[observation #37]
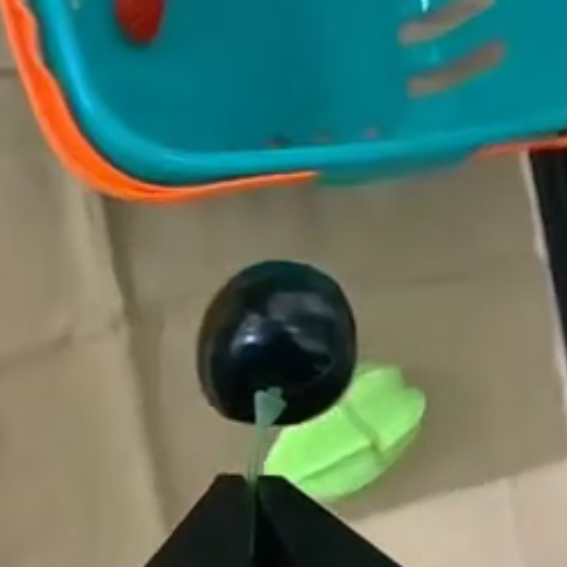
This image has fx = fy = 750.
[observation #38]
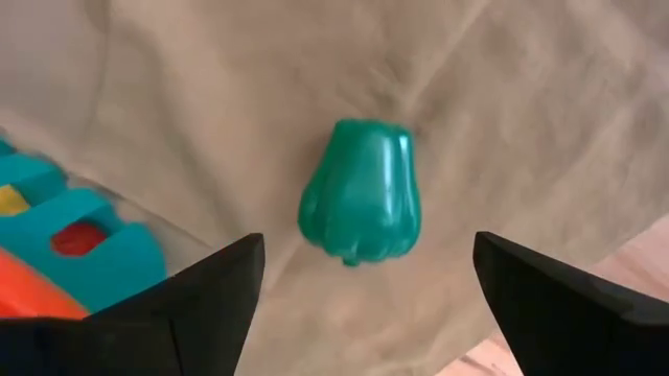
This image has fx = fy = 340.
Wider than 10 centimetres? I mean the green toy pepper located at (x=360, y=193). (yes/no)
No.

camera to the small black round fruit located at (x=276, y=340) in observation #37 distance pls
The camera sees the small black round fruit located at (x=276, y=340) in observation #37 at a depth of 10.3 centimetres.

